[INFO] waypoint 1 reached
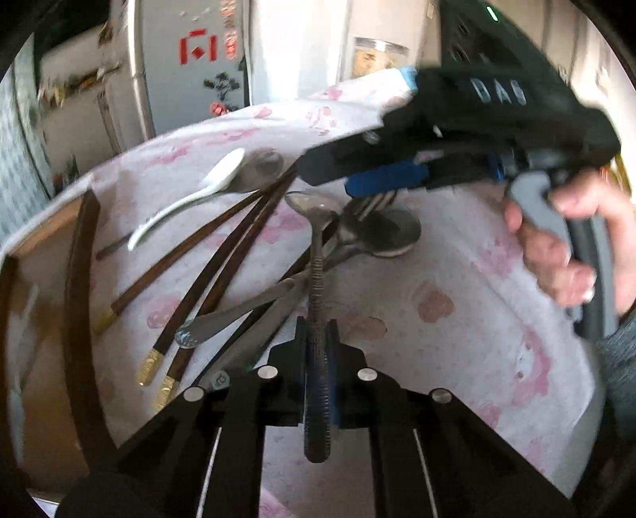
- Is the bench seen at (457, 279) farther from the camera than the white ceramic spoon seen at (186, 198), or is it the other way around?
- the white ceramic spoon
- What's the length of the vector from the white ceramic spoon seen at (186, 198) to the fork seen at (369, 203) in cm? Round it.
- about 15cm
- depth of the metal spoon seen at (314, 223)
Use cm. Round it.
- about 18cm
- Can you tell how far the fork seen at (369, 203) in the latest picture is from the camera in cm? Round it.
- about 18cm
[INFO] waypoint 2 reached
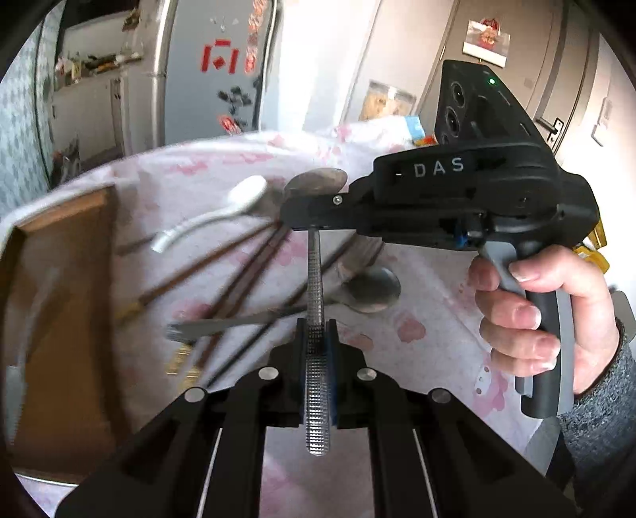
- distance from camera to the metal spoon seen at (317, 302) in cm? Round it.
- about 13cm
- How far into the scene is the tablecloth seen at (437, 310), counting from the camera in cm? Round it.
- about 21cm
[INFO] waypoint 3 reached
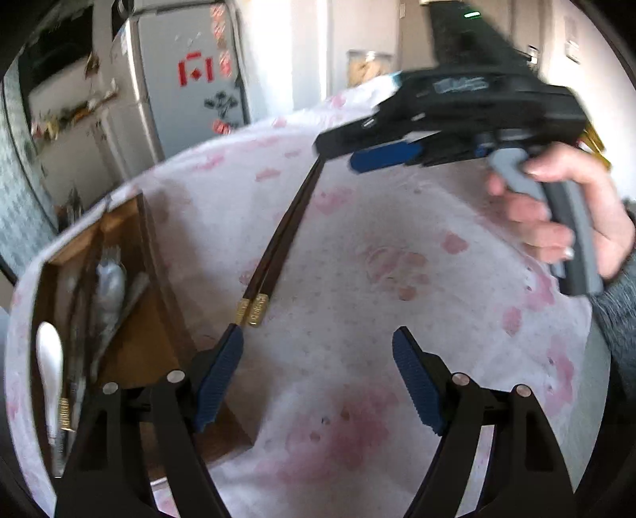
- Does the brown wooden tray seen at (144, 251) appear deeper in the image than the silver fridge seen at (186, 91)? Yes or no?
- no
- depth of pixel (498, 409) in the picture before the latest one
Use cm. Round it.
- about 14cm
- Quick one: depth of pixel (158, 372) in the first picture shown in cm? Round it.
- about 10cm
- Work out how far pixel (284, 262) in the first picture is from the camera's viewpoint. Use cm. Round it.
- about 16cm
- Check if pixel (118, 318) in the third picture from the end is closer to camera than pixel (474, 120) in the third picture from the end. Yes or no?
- no
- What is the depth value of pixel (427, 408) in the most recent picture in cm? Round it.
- about 7cm
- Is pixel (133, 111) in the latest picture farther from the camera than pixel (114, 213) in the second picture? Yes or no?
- yes
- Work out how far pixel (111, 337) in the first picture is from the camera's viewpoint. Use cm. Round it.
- about 11cm
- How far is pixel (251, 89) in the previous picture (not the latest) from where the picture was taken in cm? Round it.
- about 71cm
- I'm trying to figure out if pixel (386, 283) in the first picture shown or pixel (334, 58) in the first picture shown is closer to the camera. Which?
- pixel (386, 283) in the first picture shown
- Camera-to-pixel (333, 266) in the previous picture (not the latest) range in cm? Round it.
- about 22cm
